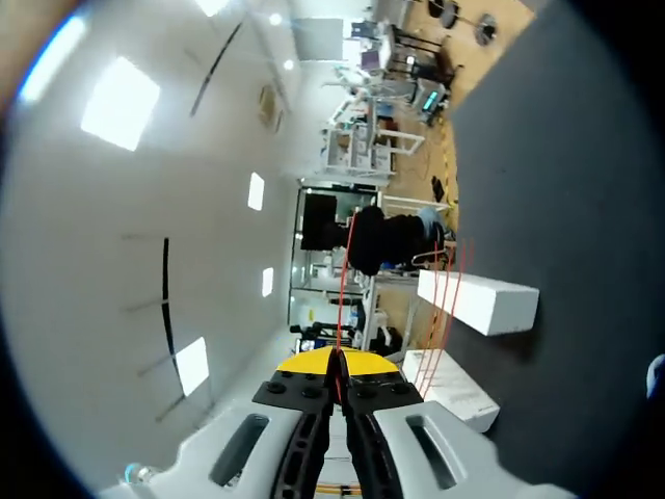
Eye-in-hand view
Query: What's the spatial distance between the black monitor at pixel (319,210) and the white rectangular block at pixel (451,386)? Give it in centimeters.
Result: 211
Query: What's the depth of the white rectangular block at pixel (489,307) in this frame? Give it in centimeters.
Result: 23
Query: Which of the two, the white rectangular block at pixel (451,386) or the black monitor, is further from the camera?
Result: black monitor
